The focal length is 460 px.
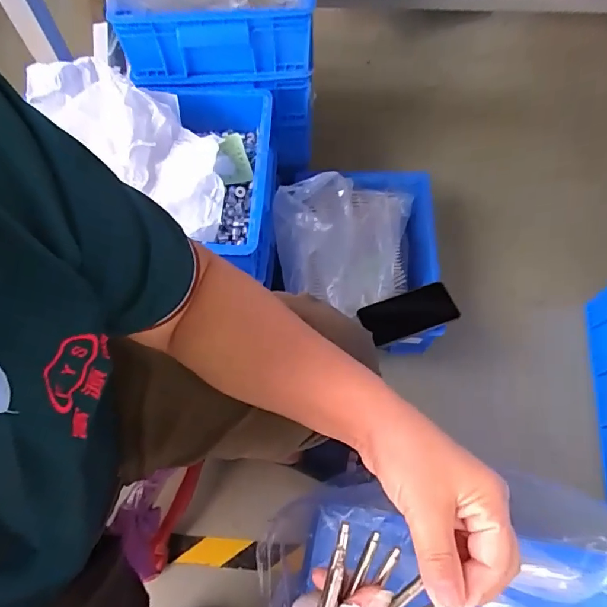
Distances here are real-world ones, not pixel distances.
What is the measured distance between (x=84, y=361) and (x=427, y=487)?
0.217 metres

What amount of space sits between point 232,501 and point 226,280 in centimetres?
51.7

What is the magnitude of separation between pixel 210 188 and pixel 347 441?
0.436 meters

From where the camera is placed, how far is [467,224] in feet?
3.006

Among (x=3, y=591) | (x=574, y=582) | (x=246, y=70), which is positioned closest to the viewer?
(x=3, y=591)

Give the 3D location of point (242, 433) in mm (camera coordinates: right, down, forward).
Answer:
(-60, 126, 442)

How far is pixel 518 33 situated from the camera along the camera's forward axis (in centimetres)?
112.1

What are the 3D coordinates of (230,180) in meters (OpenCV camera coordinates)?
(-0.112, -0.187, 0.695)

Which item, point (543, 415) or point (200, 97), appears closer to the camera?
point (200, 97)

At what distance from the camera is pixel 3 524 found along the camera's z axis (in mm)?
223

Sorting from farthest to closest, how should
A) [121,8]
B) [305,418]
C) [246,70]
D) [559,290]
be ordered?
1. [559,290]
2. [246,70]
3. [121,8]
4. [305,418]

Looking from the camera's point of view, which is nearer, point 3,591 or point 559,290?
point 3,591

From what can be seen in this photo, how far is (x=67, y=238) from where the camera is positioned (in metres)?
0.229

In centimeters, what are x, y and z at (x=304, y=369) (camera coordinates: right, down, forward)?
(0.1, 4.6, 31.9)

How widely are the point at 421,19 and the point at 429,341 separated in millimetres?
757

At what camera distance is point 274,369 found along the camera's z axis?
1.089ft

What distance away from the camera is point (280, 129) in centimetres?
82.9

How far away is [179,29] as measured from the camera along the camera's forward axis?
638mm

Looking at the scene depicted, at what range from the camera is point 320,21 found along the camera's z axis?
1.051 meters

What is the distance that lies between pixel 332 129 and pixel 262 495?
3.207ft

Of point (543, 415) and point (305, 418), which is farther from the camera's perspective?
point (543, 415)

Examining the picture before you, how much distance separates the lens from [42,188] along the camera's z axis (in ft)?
0.698

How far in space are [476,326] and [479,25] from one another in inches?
28.24
